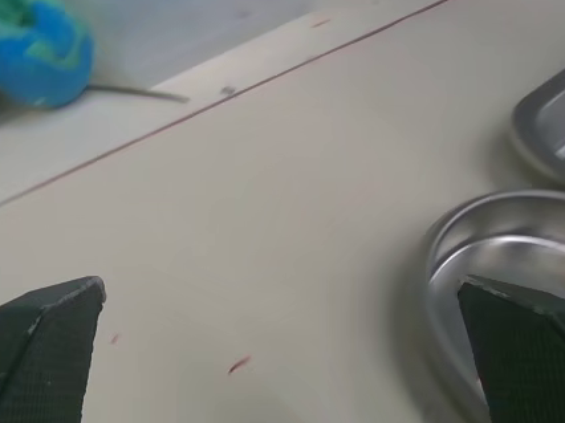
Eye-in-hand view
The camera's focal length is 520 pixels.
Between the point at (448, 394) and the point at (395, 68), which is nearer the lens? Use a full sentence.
Measured from the camera, the closer of the point at (395, 68) and the point at (448, 394) is the point at (448, 394).

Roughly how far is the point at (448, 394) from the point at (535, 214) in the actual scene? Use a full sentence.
The point at (448, 394) and the point at (535, 214) are 92 millimetres apart.

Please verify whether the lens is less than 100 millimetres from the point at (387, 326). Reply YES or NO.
NO

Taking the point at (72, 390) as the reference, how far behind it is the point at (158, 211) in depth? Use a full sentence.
The point at (158, 211) is more remote from the camera than the point at (72, 390) by 155 millimetres.

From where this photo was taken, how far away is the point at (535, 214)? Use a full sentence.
The distance from the camera to the point at (535, 214) is 223 millimetres.

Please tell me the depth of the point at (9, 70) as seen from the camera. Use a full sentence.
In this image, the depth of the point at (9, 70) is roughly 254 millimetres.

